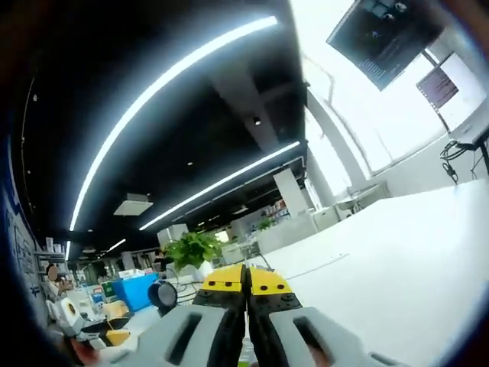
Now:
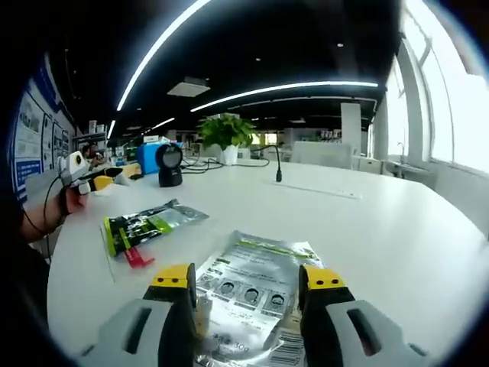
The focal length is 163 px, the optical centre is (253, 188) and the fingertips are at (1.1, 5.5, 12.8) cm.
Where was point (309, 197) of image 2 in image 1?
[314, 278]
